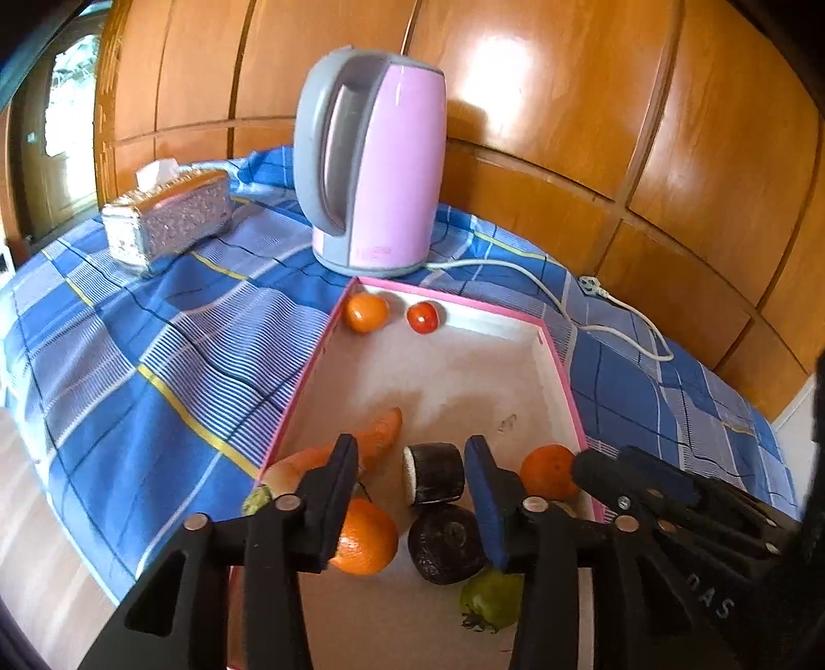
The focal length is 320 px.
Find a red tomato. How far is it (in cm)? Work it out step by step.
Location: (423, 317)
Endpoints: (417, 303), (430, 333)
Span in the image = √((430 - 417)² + (333 - 303)²) = 33 px
Actual span ≈ 2.8 cm
Distance = focal length × actual span / span in the image = 320 × 2.8 / 33 = 27.2 cm
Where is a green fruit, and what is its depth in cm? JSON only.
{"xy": [490, 601], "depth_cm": 10.9}
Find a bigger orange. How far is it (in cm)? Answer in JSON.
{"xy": [547, 472], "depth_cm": 16.4}
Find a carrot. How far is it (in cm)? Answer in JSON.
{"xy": [379, 438], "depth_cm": 17.4}
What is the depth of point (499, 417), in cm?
22.8
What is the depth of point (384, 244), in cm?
31.1
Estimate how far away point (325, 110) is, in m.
0.179
